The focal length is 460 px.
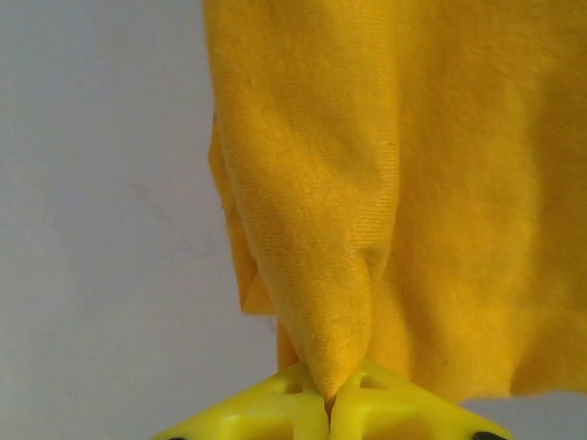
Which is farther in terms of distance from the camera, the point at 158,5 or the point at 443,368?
the point at 158,5

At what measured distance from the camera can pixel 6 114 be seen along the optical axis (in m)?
0.237

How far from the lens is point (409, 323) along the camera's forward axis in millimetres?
127

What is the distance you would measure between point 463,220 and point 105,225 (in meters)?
0.172

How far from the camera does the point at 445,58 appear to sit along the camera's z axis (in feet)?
0.384

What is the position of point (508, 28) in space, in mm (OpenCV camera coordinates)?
(55, -49, 112)

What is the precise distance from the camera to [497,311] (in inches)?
4.97

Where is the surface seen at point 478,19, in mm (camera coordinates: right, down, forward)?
(48, -52, 113)

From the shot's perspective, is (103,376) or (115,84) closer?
(115,84)

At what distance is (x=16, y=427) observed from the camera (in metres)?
0.341

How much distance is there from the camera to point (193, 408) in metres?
0.236

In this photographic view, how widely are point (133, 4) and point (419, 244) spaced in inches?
5.62

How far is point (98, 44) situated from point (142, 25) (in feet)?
0.087

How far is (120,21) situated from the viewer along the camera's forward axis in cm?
18.3

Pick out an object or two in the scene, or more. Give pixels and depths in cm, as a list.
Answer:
- t-shirt [473,151]: 12.0 cm
- pale desk [69,175]: 22.7 cm

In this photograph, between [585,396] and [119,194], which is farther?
[119,194]

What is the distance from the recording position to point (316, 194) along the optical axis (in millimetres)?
86

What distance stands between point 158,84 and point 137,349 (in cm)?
13.9
